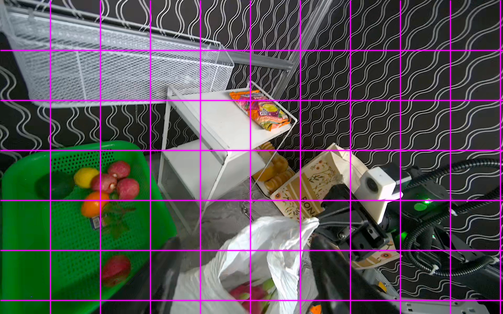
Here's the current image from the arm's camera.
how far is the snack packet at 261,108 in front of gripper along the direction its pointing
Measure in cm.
39.3 cm
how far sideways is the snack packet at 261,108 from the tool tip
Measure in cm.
right: 4.3 cm
